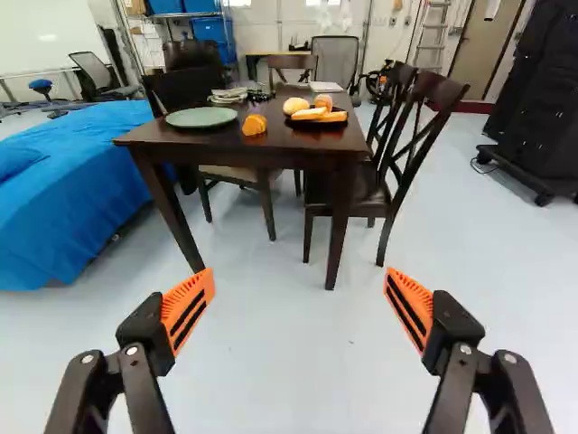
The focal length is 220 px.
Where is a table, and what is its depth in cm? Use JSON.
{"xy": [208, 136], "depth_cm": 68.9}
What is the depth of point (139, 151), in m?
0.685
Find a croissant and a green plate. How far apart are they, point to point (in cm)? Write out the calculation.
Croissant: pixel (254, 125), depth ≈ 69.2 cm
Green plate: pixel (200, 116), depth ≈ 83.9 cm
Gap in the image plane ≈ 26.1 cm
Depth gap = 83.9 - 69.2 = 14.7 cm
Total distance = √(gap in the image plane² + depth gap²) = √(26.1² + 14.7²) = 30.0 cm
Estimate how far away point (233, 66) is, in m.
3.526
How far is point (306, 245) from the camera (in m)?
1.125
